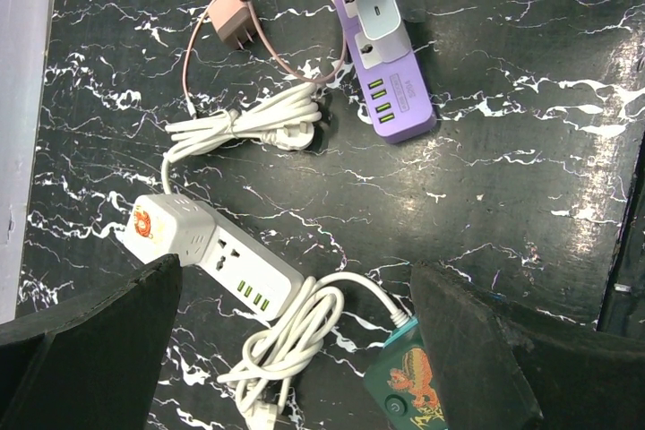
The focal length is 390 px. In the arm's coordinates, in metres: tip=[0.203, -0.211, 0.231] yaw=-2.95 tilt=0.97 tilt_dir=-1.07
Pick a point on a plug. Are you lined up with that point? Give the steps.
Plug: at (237, 17)
Where the gripper would land if lowered vertically: (395, 243)
Error right in the image ≈ -0.151 m
Error up in the image ≈ 0.225 m
Image right, in the arm's axes = (cos(yaw), sin(yaw)) = (cos(-2.95), sin(-2.95)) = (-0.982, -0.190)
Image up, in the arm's axes = (-sin(yaw), cos(yaw)) = (0.190, -0.982)
Move = error right × image right + error up × image up = -0.151 × (-0.982, -0.190) + 0.225 × (0.190, -0.982) = (0.191, -0.192) m
Goal = tip + move = (0.203, -0.211) + (0.191, -0.192) = (0.394, -0.403) m
Distance to move = √(0.191² + (-0.192)²) = 0.271 m
Lined up (within 0.02 m)? 0.271 ≥ 0.02, so no
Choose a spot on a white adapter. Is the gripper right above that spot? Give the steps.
White adapter: at (175, 226)
Where the gripper would land if lowered vertically: (395, 243)
Error right in the image ≈ -0.174 m
Error up in the image ≈ 0.014 m
Image right, in the arm's axes = (cos(yaw), sin(yaw)) = (cos(-2.95), sin(-2.95)) = (-0.982, -0.190)
Image up, in the arm's axes = (-sin(yaw), cos(yaw)) = (0.190, -0.982)
Move = error right × image right + error up × image up = -0.174 × (-0.982, -0.190) + 0.014 × (0.190, -0.982) = (0.174, 0.019) m
Goal = tip + move = (0.203, -0.211) + (0.174, 0.019) = (0.377, -0.192) m
Distance to move = √(0.174² + 0.019²) = 0.175 m
Lined up (within 0.02 m)? 0.175 ≥ 0.02, so no
